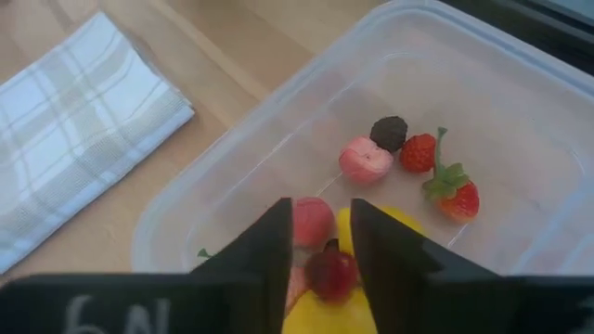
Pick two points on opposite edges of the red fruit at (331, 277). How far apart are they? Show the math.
Physical size ≈ 2.4 cm
Opposite edges: (331, 250), (331, 302)
Size in the image = 302 - 250 = 52 px
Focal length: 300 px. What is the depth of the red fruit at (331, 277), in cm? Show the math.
Distance from the camera = focal length × physical size / size in the image = 300 × 2.4 / 52 = 13.8 cm
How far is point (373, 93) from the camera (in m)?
0.23
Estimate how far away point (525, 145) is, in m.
0.19
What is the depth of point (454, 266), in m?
0.06
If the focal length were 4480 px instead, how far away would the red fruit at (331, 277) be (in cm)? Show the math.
Distance from the camera = focal length × physical size / size in the image = 4480 × 2.4 / 52 = 206.8 cm
